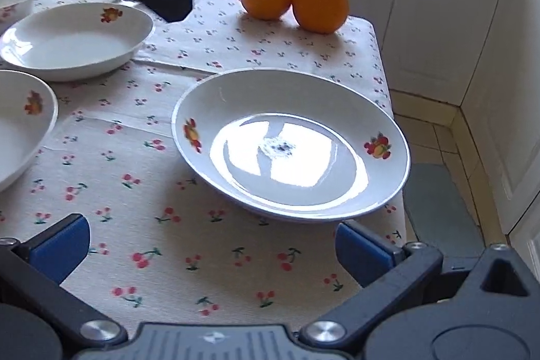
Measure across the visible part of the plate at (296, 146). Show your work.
Real span ≈ 17.3 cm
Edges: (171, 122), (409, 169)
Span in pixels = √((409 - 171)² + (169 - 122)²) = 243 px
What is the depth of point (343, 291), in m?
0.204
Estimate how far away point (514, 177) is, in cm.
77.8
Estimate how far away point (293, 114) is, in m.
0.337
